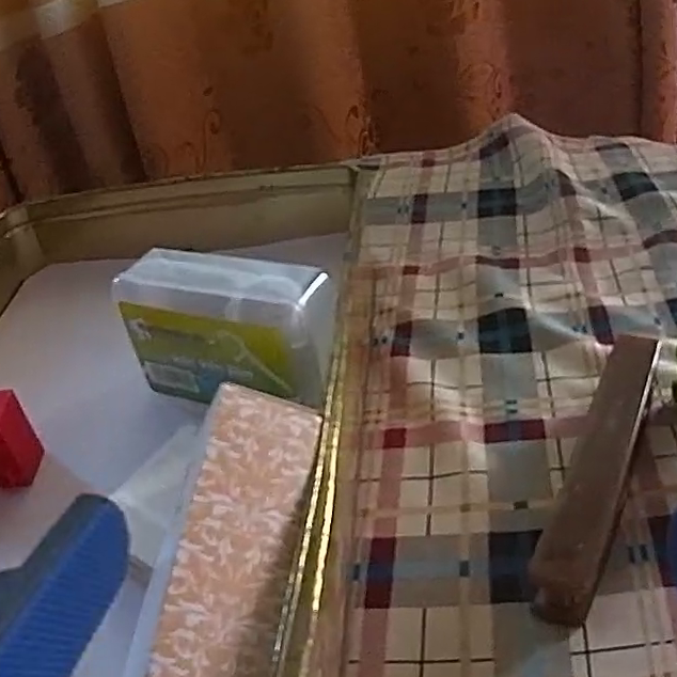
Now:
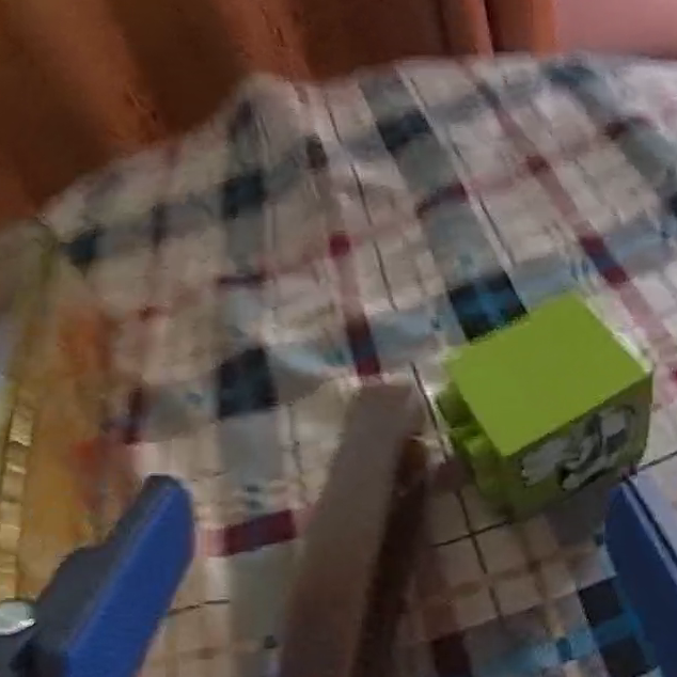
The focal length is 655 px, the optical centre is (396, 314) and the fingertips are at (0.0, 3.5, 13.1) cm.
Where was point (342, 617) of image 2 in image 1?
[611, 479]
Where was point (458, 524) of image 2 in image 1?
[672, 446]
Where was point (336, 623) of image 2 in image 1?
[607, 482]
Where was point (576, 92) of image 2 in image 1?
out of view
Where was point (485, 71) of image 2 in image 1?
out of view
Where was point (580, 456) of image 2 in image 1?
out of view
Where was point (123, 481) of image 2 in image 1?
[395, 381]
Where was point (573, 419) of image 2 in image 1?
out of view
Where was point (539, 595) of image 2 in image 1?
out of view
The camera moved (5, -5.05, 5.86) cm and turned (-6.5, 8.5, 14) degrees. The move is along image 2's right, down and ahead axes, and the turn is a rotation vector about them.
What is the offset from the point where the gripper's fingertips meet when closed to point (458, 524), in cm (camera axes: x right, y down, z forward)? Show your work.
In image 1: (672, 446)
Lens distortion: significant, but it mostly cancels in the depth
Corrected for the turn = (672, 446) rotated by (6.5, -8.5, -14) degrees = (575, 311)
Disparity in y = 311 - 524 = -213 px
Pixels from centre = 311 - 314 = -3 px
Depth = (focal length * move down - pixels from centre * move ahead) / disparity = (655 * (-5.05) - (-3) * 5.86) / (-213) = (-3307.75 - (-17.58)) / (-213) = -3290.17 / (-213) = 15.4 cm
Right of the camera ~ 1.5 cm
Down from the camera ~ 5.1 cm
From the fingertips = (right, down, depth) - fingertips = (1.5, 5.1, 15.4) - (0.0, 3.5, 13.1) = (1.5, 1.6, 2.3) cm
Between the fingers? no
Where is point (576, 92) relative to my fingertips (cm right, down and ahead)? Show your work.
In image 1: out of view, so can't triangulate
Estimated depth ~ 26.3 cm
Right of the camera ~ 7.7 cm
Down from the camera ~ -9.6 cm
From the fingertips = (right, down, depth) - fingertips = (7.7, -9.6, 26.3) - (0.0, 3.5, 13.1) = (7.7, -13.1, 13.2) cm
Between the fingers? no
